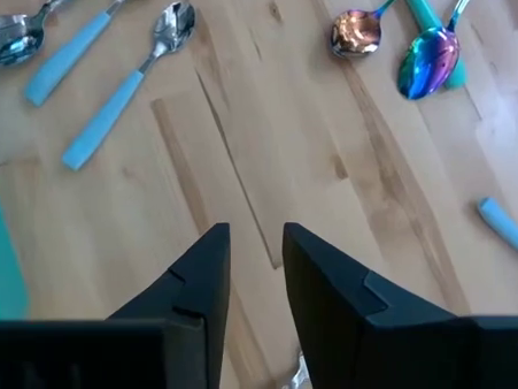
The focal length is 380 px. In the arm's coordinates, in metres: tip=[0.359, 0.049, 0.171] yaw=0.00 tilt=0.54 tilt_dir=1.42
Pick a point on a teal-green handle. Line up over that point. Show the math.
Teal-green handle: pixel (426, 16)
Going straight down, the gripper lands at: (223, 246)
Error right in the image ~ 0.181 m
Error up in the image ~ 0.203 m
Image right, in the arm's axes = (cos(yaw), sin(yaw)) = (cos(0.00), sin(0.00)) = (1.000, 0.000)
Image up, in the arm's axes = (-sin(yaw), cos(yaw)) = (0.000, 1.000)
Move = error right * image right + error up * image up = 0.181 * (1.000, 0.000) + 0.203 * (0.000, 1.000) = (0.181, 0.203) m
Target = tip + move = (0.359, 0.049) + (0.181, 0.203) = (0.540, 0.252) m
Length of the move = sqrt(0.181**2 + 0.203**2) = 0.272 m
Already lined up (within 0.02 m)? 0.272 >= 0.02, so no
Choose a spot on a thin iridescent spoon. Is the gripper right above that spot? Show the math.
Thin iridescent spoon: pixel (428, 65)
Going straight down, the gripper lands at: (223, 246)
Error right in the image ~ 0.177 m
Error up in the image ~ 0.155 m
Image right, in the arm's axes = (cos(yaw), sin(yaw)) = (cos(0.00), sin(0.00)) = (1.000, 0.000)
Image up, in the arm's axes = (-sin(yaw), cos(yaw)) = (0.000, 1.000)
Move = error right * image right + error up * image up = 0.177 * (1.000, 0.000) + 0.155 * (0.000, 1.000) = (0.177, 0.155) m
Target = tip + move = (0.359, 0.049) + (0.177, 0.155) = (0.536, 0.204) m
Length of the move = sqrt(0.177**2 + 0.155**2) = 0.235 m
Lined up (within 0.02 m)? 0.235 >= 0.02, so no
